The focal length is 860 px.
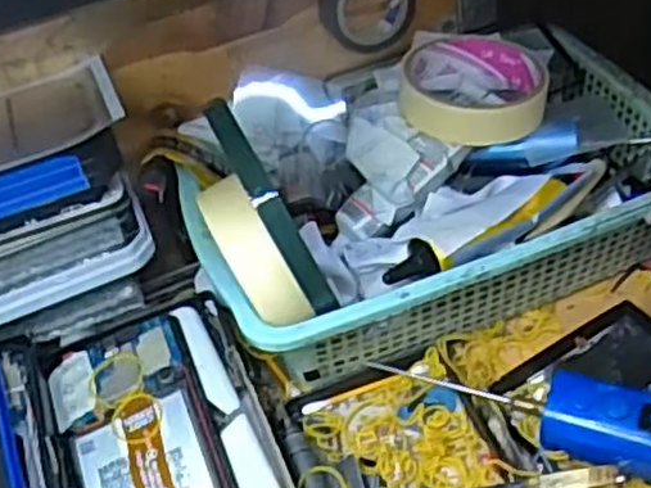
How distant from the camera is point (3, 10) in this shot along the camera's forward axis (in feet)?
1.266

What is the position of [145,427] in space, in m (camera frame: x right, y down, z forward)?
(-0.087, 0.089, 0.427)

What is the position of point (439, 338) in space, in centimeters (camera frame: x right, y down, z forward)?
(6.2, 5.1, 46.1)

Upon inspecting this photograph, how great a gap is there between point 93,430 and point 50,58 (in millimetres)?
199

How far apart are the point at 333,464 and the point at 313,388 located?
0.165ft

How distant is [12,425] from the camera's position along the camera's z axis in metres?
0.424

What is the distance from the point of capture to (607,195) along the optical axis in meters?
0.473

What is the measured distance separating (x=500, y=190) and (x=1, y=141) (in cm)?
26.1

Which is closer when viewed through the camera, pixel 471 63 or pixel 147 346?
pixel 147 346

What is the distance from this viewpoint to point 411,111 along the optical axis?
0.496 m

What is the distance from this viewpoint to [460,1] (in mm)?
542

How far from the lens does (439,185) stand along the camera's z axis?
0.490 meters

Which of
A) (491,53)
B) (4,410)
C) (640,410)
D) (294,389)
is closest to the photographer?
(640,410)

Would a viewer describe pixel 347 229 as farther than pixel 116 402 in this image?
Yes

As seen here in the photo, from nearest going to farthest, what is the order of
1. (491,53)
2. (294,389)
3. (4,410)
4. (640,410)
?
(640,410) → (4,410) → (294,389) → (491,53)

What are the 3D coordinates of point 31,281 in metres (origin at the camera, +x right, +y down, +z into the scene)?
(-0.148, 0.019, 0.455)

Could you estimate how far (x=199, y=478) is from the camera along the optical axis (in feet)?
1.322

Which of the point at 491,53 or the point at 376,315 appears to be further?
the point at 491,53

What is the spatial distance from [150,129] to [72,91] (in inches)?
2.77

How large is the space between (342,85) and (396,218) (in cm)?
11.1

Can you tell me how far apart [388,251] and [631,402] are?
15.3cm

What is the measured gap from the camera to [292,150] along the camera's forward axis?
0.534m

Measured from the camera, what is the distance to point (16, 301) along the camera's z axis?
456 millimetres
